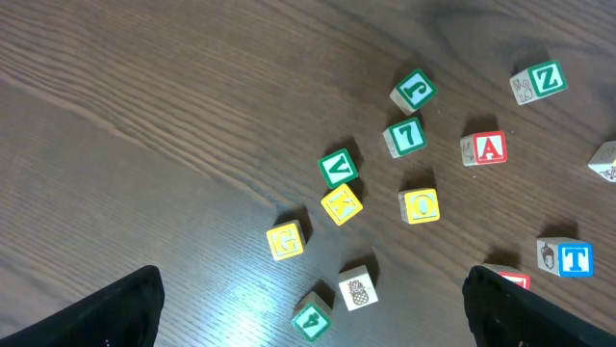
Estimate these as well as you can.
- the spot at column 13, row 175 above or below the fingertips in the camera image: above
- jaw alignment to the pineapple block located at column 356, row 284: 4 centimeters right; 15 centimeters down
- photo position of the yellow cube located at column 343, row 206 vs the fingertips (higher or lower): higher
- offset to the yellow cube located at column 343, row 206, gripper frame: 3 centimeters right; 9 centimeters down; 18 centimeters forward
